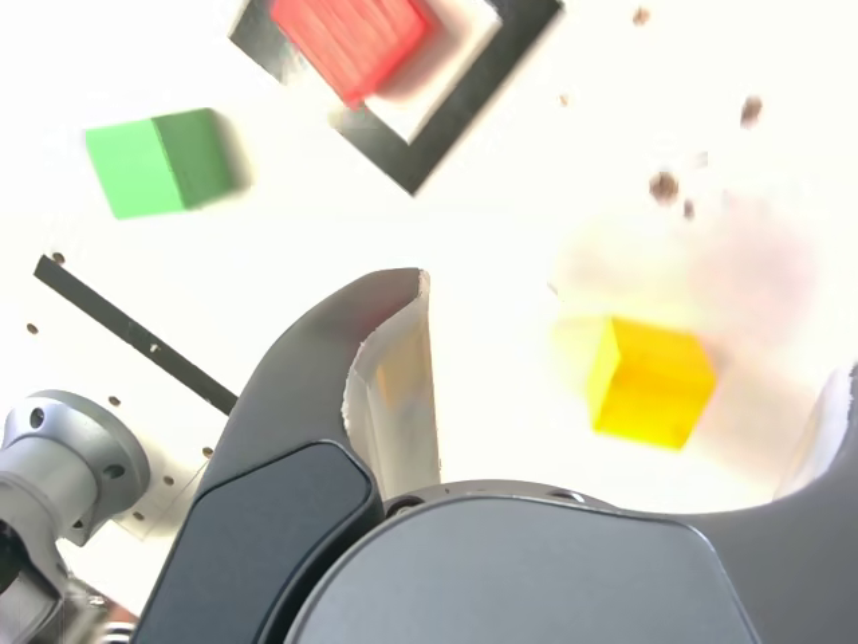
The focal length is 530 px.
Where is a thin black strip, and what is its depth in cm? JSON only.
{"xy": [48, 274], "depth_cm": 30.9}
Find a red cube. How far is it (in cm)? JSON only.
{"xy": [355, 40], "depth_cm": 18.0}
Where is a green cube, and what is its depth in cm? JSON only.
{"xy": [162, 164], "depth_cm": 21.6}
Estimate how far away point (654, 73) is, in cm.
20.1
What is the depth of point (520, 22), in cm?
20.2
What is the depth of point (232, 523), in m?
0.06
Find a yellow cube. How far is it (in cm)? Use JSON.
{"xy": [650, 383], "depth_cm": 21.8}
